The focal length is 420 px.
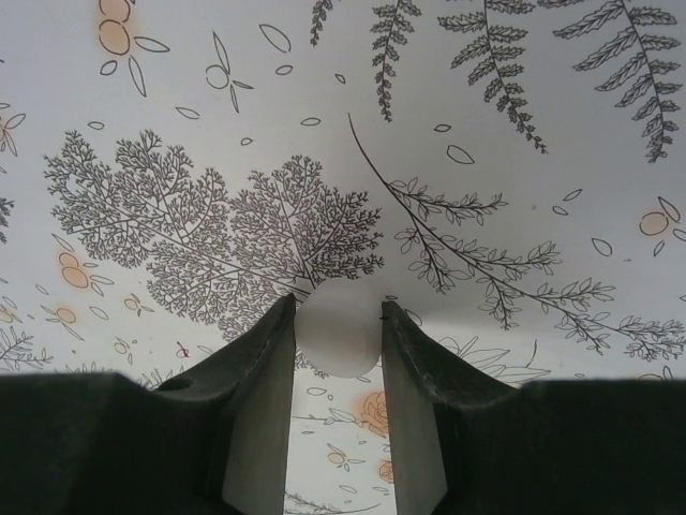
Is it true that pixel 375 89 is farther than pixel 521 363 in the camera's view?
No

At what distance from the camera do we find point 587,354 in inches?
5.70

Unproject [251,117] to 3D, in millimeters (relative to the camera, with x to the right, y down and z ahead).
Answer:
(-28, -41, 124)

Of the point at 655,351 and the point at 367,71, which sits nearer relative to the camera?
the point at 367,71

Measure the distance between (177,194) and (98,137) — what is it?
3.0 centimetres

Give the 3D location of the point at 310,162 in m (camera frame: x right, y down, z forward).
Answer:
(-0.011, -0.028, 0.128)

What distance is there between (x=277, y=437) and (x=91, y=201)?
10.7 centimetres

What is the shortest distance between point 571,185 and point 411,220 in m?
0.046

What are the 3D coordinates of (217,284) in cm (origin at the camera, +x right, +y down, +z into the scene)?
(-4.8, 1.1, 15.8)

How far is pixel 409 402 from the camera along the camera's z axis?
8.4 centimetres

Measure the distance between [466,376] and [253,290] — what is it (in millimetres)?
95

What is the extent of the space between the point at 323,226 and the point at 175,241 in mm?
56

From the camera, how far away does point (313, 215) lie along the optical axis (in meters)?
0.137

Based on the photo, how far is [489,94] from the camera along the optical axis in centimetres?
11.0

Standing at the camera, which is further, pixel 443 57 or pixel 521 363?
pixel 521 363

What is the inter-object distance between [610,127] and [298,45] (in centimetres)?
8.5

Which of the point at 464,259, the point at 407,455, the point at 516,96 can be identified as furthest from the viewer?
the point at 464,259

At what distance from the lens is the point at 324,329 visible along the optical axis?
138 millimetres

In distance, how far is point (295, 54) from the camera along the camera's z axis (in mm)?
114

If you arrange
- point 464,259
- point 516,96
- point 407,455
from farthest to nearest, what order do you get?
point 464,259 → point 516,96 → point 407,455

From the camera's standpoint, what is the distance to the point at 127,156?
0.453 feet

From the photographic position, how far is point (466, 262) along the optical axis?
136mm

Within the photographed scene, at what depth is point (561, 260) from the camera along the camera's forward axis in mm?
130
